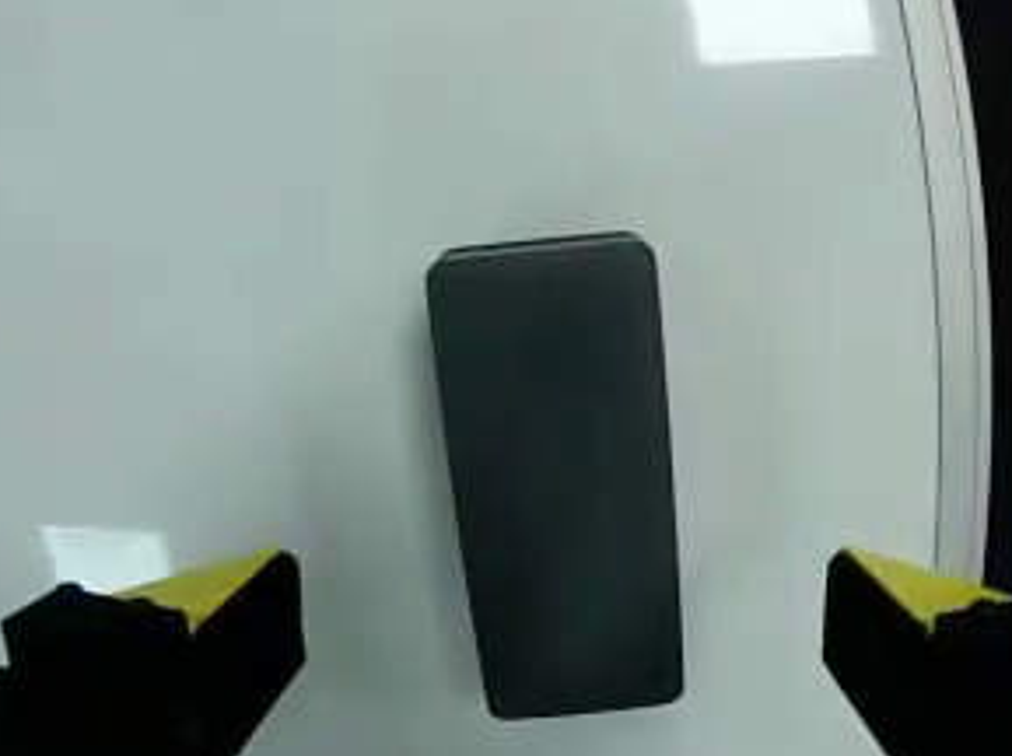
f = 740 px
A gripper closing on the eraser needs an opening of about 1.8 inches.
